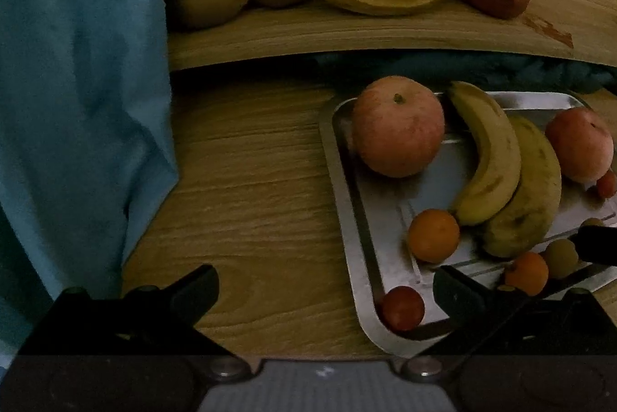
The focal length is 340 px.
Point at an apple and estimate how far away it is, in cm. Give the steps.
Location: (397, 118)
Edge pixels: (352, 112), (441, 141)
Size in the image = √((441 - 352)² + (141 - 112)²) = 94 px
True size ≈ 6.2 cm
Depth = focal length · true size / size in the image = 340 · 6.2 / 94 = 22.4 cm
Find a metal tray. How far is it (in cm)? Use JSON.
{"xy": [377, 209], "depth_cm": 23.7}
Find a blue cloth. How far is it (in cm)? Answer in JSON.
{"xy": [67, 157], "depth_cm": 14.9}
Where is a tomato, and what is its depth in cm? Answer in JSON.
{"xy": [403, 305], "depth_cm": 18.3}
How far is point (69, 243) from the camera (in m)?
0.15
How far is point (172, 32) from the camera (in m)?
0.24
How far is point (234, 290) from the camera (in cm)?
20.7
